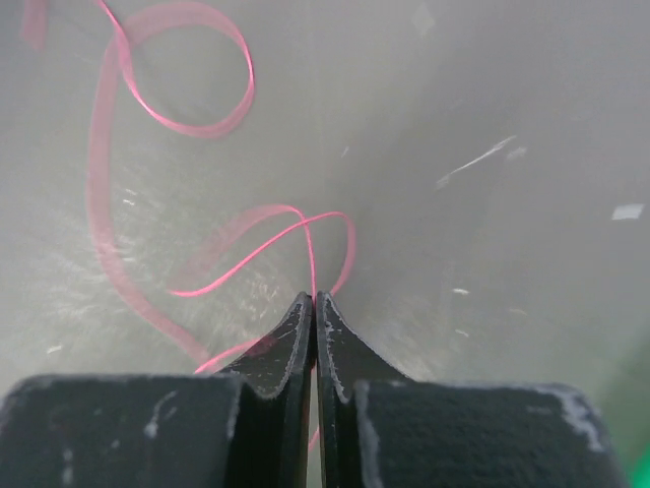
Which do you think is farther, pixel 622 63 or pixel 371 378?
pixel 622 63

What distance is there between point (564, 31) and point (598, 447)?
0.688ft

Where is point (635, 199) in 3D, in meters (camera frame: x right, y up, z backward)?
(0.146, 0.022, -0.185)

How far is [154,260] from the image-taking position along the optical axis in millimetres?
190

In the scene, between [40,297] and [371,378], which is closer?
[371,378]

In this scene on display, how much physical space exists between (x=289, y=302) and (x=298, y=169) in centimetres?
6.3

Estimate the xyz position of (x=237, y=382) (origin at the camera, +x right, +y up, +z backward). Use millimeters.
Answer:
(-7, -11, -33)

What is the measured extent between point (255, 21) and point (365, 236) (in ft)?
0.367

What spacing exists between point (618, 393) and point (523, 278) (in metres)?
0.074

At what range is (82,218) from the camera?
0.620ft

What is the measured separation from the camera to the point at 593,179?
185mm

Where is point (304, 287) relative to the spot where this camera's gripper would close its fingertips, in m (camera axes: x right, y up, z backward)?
(-0.006, 0.001, -0.040)

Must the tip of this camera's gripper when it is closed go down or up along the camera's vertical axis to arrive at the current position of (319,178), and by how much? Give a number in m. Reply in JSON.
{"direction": "up", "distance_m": 0.052}

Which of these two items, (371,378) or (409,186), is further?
(409,186)

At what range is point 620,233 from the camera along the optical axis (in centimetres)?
18.6

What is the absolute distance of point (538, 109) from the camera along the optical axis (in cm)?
18.3

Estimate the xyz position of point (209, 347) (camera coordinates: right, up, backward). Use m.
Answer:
(-0.056, -0.048, -0.192)

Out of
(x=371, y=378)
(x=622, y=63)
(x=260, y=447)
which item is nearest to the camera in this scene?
(x=260, y=447)

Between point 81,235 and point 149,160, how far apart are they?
0.161ft

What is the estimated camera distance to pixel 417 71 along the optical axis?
0.183m

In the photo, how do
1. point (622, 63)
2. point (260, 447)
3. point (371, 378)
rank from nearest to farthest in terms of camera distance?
point (260, 447) < point (371, 378) < point (622, 63)

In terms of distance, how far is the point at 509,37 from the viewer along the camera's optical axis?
0.597ft

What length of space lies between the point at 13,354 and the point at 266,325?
12.6 cm

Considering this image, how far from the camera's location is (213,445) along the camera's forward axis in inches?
1.18

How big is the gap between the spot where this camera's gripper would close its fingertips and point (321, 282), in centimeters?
4.0

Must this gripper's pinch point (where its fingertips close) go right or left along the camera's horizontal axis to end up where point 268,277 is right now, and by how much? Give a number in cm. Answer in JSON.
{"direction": "left", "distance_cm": 2.3}

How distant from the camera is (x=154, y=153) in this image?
0.613 ft
